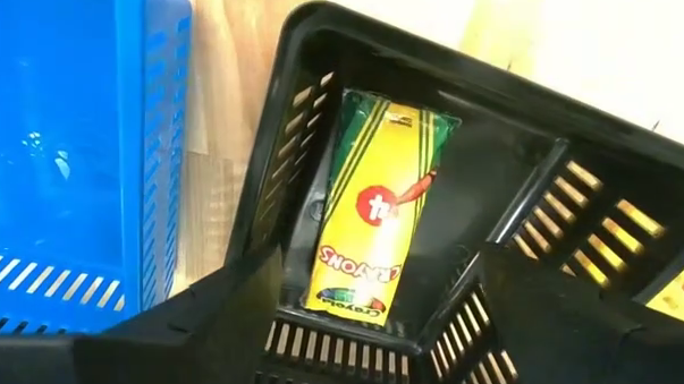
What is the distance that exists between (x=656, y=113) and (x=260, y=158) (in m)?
0.132

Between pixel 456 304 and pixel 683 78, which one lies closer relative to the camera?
pixel 683 78

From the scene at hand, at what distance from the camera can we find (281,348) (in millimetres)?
167

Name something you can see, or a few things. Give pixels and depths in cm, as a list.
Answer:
- slotted black plastic basket (573,177): 12.3 cm
- yellow-and-green crayon box (374,206): 13.0 cm

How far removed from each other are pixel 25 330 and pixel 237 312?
0.121 m

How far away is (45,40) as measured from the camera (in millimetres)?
116

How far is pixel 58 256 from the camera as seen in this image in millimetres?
160

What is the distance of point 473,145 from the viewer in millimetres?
128

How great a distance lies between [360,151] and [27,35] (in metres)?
0.110

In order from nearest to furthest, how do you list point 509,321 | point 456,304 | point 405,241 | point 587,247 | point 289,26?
point 289,26
point 509,321
point 587,247
point 405,241
point 456,304

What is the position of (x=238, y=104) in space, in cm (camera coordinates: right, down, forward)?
(-3.5, -3.0, 12.5)

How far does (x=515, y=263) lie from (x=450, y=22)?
0.072 m

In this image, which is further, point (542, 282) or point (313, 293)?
point (313, 293)

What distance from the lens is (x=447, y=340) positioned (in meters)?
0.168

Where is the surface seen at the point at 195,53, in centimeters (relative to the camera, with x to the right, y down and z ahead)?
(-4.7, -4.4, 11.7)

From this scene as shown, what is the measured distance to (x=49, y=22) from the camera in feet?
0.371

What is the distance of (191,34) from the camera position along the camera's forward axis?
0.375 feet

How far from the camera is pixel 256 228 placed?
0.316 feet
